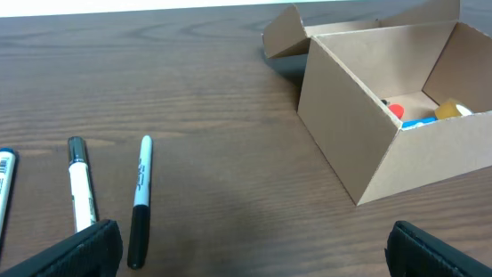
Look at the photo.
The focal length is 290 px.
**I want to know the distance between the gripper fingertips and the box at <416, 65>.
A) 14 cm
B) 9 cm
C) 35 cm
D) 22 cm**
C

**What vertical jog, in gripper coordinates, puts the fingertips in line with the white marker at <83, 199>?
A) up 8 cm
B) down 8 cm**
B

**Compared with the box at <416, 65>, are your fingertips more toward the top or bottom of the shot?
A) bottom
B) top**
A

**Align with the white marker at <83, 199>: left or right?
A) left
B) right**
A

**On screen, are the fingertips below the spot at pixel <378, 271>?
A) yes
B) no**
B

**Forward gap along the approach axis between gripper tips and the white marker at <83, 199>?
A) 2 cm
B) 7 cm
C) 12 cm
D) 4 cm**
C

